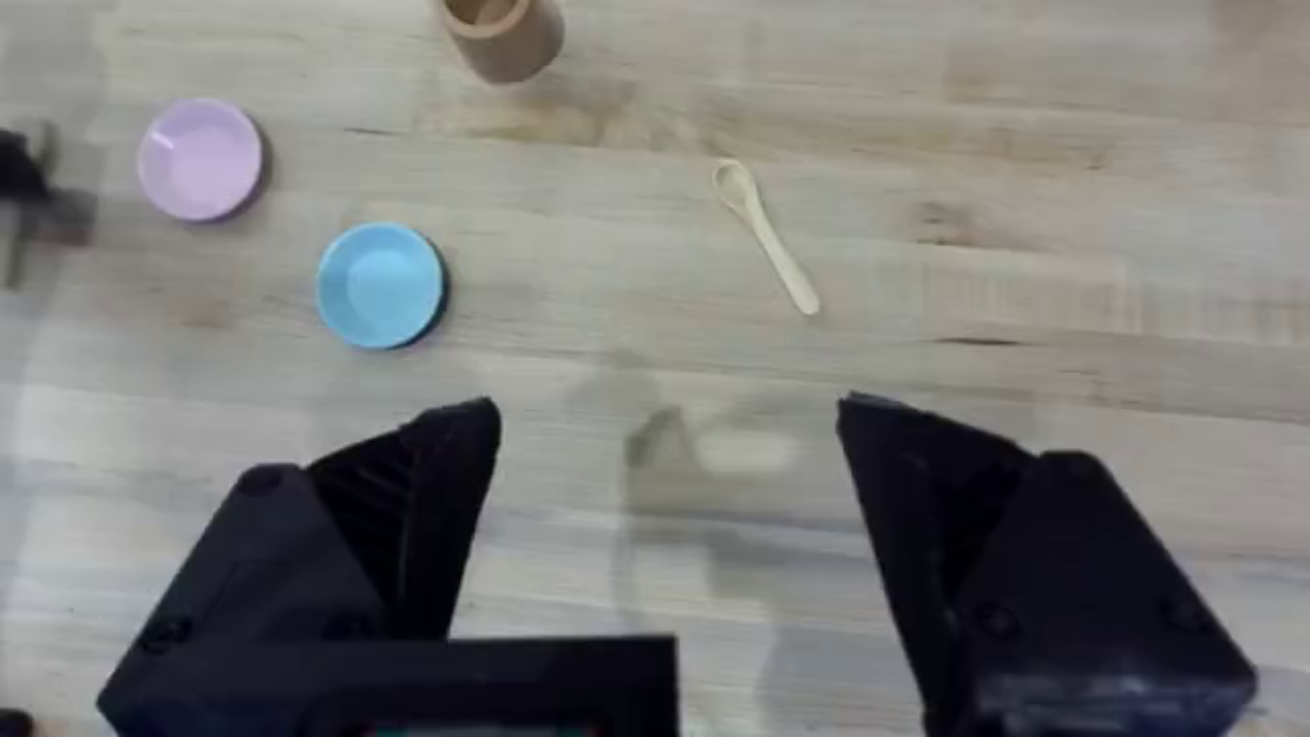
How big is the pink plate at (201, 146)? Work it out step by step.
True size ~ 7.9 cm
Edges: (138, 159), (260, 159)
Size in pixels = 260 - 138 = 122 px
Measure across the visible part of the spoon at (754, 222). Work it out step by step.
True size ~ 11.0 cm
Edges: (721, 160), (805, 315)
Size in pixels = sqrt((805 - 721)**2 + (315 - 160)**2) = 176 px
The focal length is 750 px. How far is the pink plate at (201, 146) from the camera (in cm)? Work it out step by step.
Distance from the camera = focal length * true size / size in pixels = 750 * 7.9 / 122 = 48.6 cm
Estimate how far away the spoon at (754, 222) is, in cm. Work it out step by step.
Distance from the camera = focal length * true size / size in pixels = 750 * 11.0 / 176 = 46.9 cm
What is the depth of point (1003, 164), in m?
0.47
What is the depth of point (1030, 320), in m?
0.46
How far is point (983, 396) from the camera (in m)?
0.45
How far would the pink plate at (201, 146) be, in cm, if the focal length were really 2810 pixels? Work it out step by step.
Distance from the camera = focal length * true size / size in pixels = 2810 * 7.9 / 122 = 182.0 cm
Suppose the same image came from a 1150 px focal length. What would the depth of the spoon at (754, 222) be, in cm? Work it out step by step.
Distance from the camera = focal length * true size / size in pixels = 1150 * 11.0 / 176 = 71.9 cm
